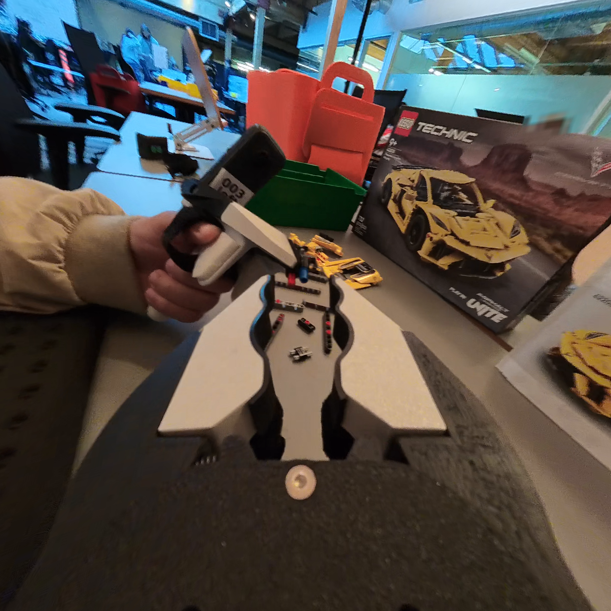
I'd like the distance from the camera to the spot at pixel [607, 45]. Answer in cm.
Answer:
roughly 279 cm
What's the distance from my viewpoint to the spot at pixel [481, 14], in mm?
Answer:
roughly 3432 mm
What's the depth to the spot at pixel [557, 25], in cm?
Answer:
roughly 309 cm
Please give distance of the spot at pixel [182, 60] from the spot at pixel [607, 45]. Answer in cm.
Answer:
roughly 610 cm
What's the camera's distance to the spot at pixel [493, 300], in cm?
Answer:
roughly 41 cm
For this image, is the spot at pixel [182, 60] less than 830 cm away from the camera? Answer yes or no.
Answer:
yes
